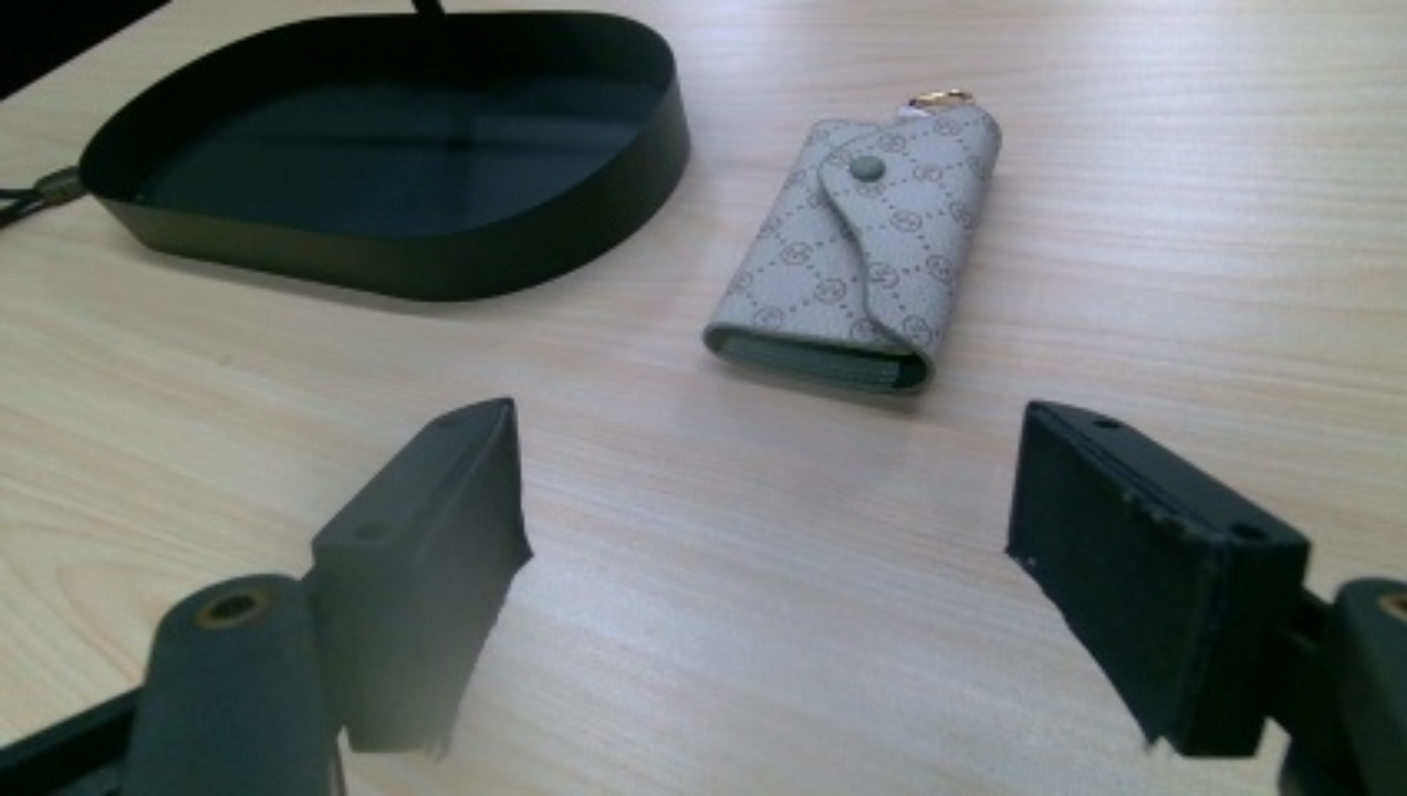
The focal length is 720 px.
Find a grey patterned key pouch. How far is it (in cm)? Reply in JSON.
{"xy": [834, 313], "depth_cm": 19.1}
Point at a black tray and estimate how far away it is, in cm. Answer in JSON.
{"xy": [406, 157], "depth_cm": 32.5}
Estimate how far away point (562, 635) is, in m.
0.170
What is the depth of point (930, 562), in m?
0.165
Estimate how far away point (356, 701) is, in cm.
7.0
